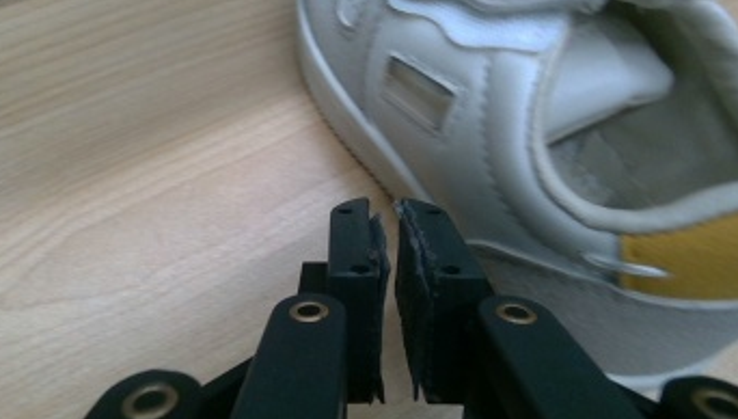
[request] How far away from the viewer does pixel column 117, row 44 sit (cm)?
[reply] Approximately 15.3 centimetres.
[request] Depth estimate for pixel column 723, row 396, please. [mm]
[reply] Approximately 59 millimetres.
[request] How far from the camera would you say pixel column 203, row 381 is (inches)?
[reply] Approximately 4.3 inches.
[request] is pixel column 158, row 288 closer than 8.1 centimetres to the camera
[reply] No.
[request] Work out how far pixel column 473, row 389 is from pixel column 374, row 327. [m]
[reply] Approximately 0.018 metres.
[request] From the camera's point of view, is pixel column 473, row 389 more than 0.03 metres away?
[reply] Yes.
